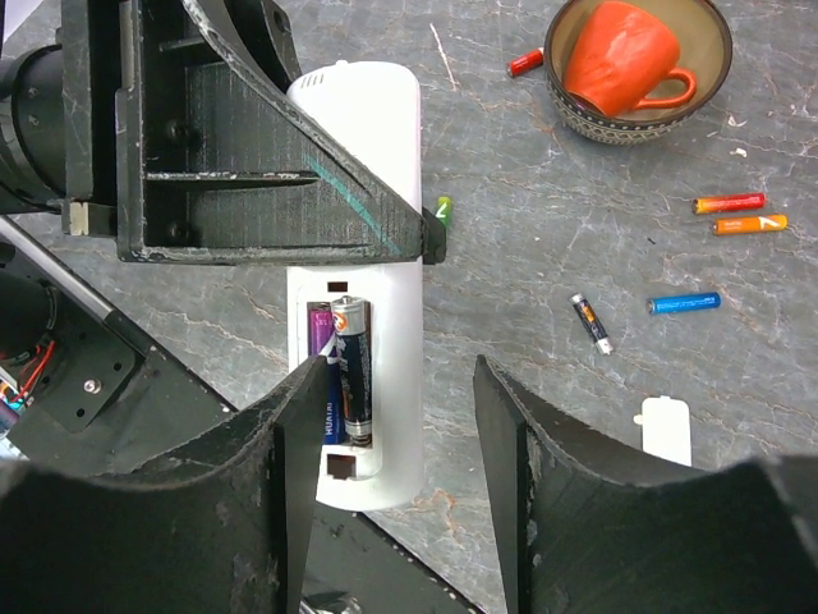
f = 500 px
What's the depth of the dark battery located at x=348, y=310 in this frame? No need to be exact. Answer: 149 mm
Approach-axis distance from fingertips to the bowl located at x=699, y=28, please. No need to be exact. Answer: 259 mm
Follow the gripper's pointing line: does it get within 7.8 mm of the dark battery located at x=348, y=310? Answer: No
side-to-side offset of the bowl located at x=699, y=28 from fingertips
No need to be exact. Answer: 195 mm right
